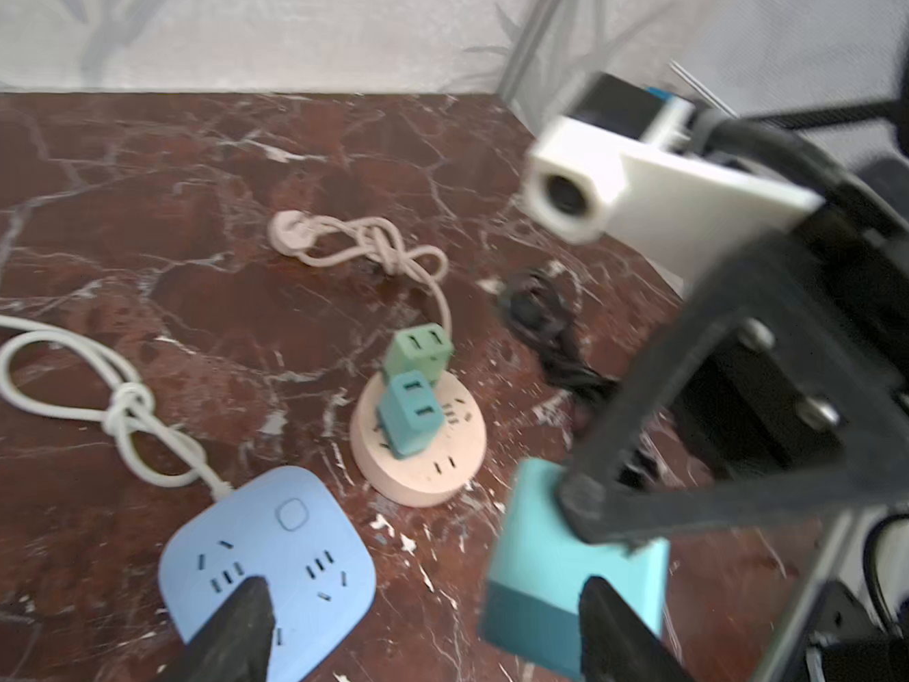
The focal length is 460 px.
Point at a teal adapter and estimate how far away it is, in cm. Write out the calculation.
Pixel: (542, 561)
Edge pixels: (493, 552), (664, 599)
Span in pixels = √((664 - 493)² + (599 - 552)²) = 177 px
True span ≈ 4.1 cm
Depth = focal length · true span / span in pixels = 460 · 4.1 / 177 = 10.7 cm
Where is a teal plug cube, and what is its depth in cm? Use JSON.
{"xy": [410, 414], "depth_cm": 29.2}
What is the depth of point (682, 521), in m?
0.110
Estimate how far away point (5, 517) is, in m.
0.251
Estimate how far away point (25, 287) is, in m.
0.322
